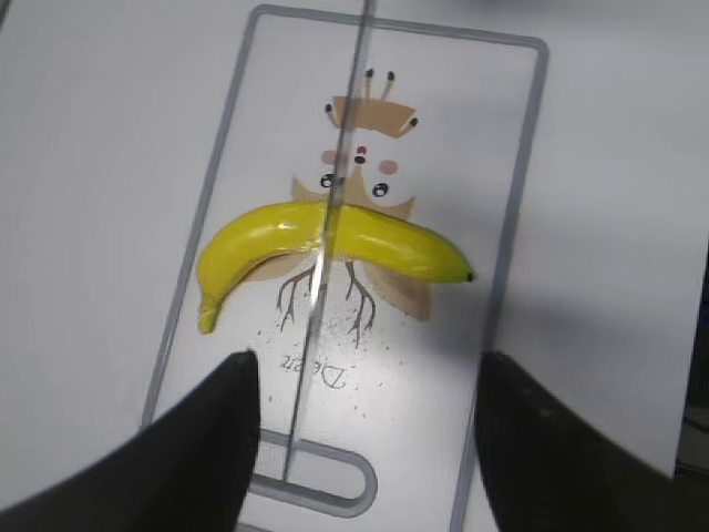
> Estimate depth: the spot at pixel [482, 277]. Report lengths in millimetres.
It's about 359 millimetres away.
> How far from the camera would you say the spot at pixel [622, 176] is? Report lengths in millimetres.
The camera is 360 millimetres from the spot at pixel [622, 176].
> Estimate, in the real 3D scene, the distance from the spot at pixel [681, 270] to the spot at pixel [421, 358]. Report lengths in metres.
It's about 0.174 metres.
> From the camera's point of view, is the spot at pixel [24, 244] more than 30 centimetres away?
Yes.
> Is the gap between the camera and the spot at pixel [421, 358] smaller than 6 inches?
No.
